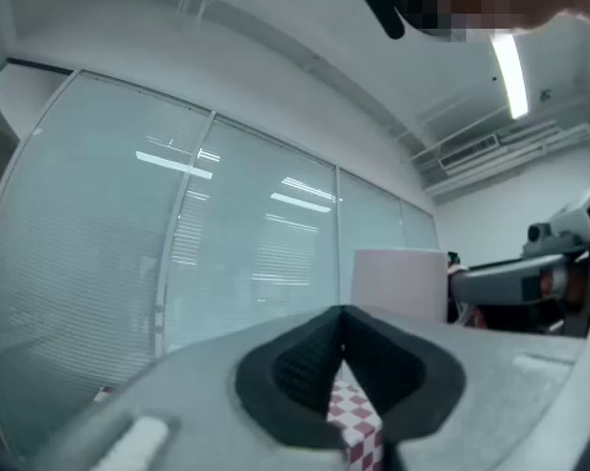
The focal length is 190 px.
Query: is the camera less than 5.4 meters away from pixel [461, 179]
Result: yep
Query: is the camera less than 6.4 meters away from pixel [430, 151]
Result: yep
Query: is the camera less than 2.7 meters away from pixel [260, 286]
Result: yep
Query: is the camera less than 4 meters away from pixel [438, 140]
Result: yep
Query: is the camera less than 0.6 meters away from pixel [259, 259]
Result: nope
Query: is the camera less than 3.4 meters away from pixel [328, 134]
Result: yep
Query: Along the viewing direction, how far away is pixel [430, 118]?
Result: approx. 2.08 meters
Query: I want to know how far pixel [260, 286] is from pixel [430, 118].
Result: approx. 3.22 meters
